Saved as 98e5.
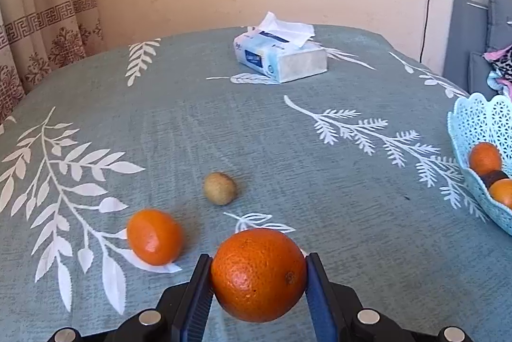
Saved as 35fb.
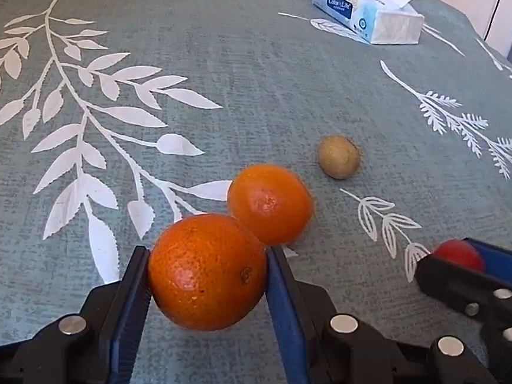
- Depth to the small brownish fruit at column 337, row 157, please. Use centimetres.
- 20.3 cm or so.
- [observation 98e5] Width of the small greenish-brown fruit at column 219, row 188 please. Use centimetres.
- The small greenish-brown fruit at column 219, row 188: about 2.8 cm.
